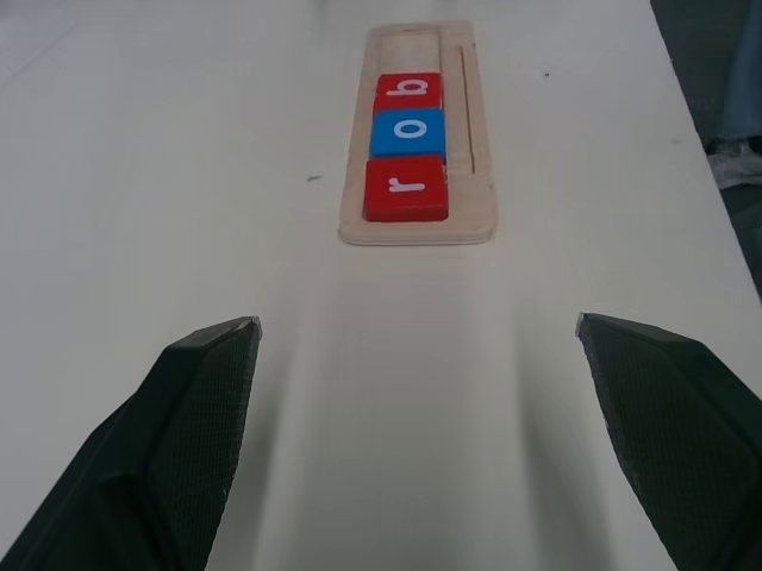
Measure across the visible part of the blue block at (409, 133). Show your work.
Actual size ≈ 3.0 cm
Endpoints: (372, 131), (445, 136)
Apparent size = √((445 - 372)² + (136 - 131)²) = 73 px
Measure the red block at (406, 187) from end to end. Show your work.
Actual size ≈ 2.9 cm
Endpoints: (366, 189), (446, 187)
Apparent size = √((446 - 366)² + (189 - 187)²) = 80 px
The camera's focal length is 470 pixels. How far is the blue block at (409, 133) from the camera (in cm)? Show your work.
Distance = focal length × actual size / apparent size = 470 × 3.0 / 73 = 19.3 cm
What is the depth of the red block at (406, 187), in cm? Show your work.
Distance = focal length × actual size / apparent size = 470 × 2.9 / 80 = 17.0 cm
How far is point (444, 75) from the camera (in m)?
0.23
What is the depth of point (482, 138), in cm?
20.2
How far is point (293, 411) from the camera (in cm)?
14.3
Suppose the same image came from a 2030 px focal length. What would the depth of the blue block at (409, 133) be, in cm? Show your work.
Distance = focal length × actual size / apparent size = 2030 × 3.0 / 73 = 83.4 cm
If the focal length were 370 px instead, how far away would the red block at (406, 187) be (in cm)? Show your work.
Distance = focal length × actual size / apparent size = 370 × 2.9 / 80 = 13.4 cm
